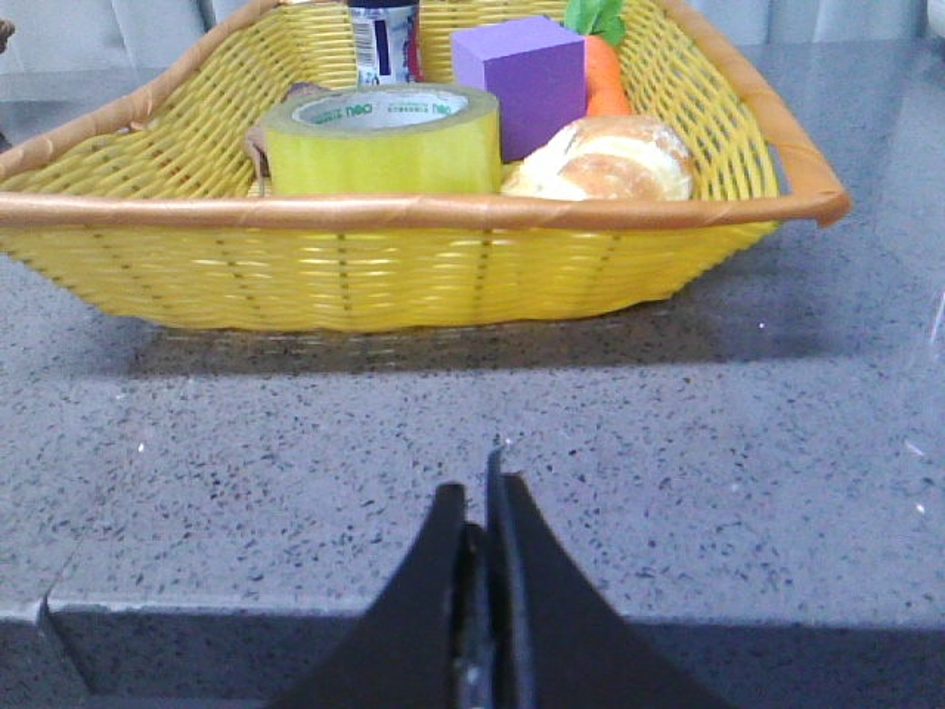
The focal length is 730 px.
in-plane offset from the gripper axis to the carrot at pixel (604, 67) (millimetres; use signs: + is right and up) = [+76, +69]
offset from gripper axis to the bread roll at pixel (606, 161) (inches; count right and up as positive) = [+2.0, +1.4]
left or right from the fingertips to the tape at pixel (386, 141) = left
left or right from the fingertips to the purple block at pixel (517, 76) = right
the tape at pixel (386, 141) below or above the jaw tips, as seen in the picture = above
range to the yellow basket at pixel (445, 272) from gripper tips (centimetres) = 14.7
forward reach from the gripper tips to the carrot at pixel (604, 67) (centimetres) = 37.1
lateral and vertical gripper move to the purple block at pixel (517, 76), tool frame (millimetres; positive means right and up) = [+21, +65]
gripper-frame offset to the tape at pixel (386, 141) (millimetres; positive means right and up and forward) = [-38, +42, +209]
